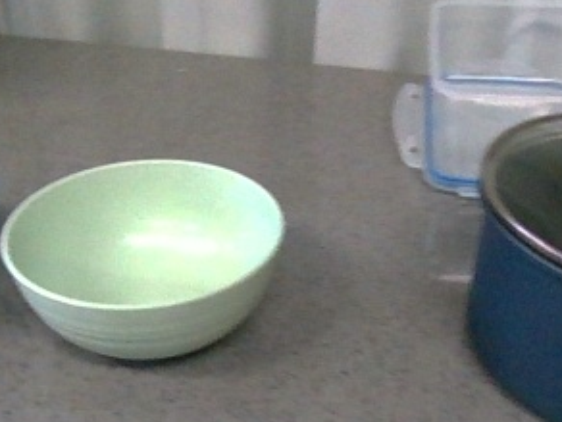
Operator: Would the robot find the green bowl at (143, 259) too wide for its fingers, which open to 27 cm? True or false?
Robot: False.
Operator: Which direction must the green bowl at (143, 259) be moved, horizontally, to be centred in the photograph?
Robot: right
